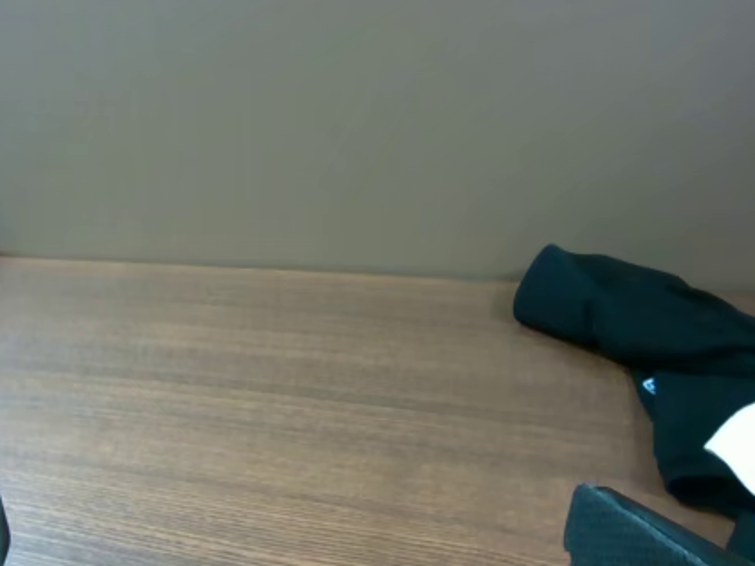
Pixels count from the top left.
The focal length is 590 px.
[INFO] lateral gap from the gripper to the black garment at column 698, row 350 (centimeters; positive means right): 27
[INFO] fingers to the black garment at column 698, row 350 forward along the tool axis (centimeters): 28
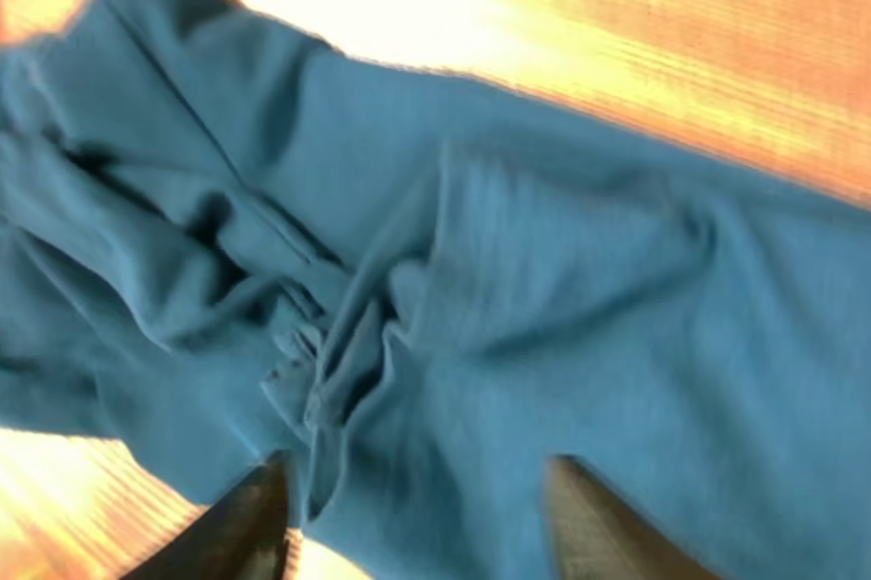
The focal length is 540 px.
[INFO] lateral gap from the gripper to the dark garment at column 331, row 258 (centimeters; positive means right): -5
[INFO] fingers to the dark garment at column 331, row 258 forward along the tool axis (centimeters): 15
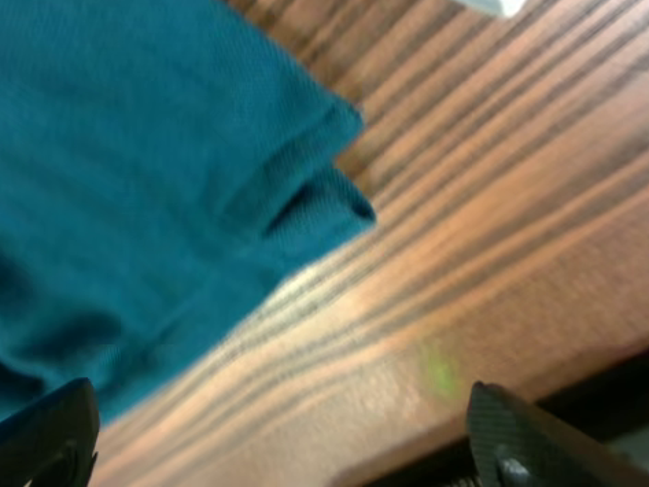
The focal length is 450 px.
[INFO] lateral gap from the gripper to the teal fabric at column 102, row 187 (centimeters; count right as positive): -5
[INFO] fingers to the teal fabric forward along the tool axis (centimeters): 4
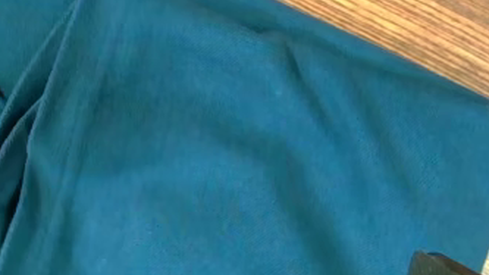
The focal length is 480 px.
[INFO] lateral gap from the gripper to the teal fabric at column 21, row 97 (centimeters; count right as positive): -8
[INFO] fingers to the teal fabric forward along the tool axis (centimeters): 12
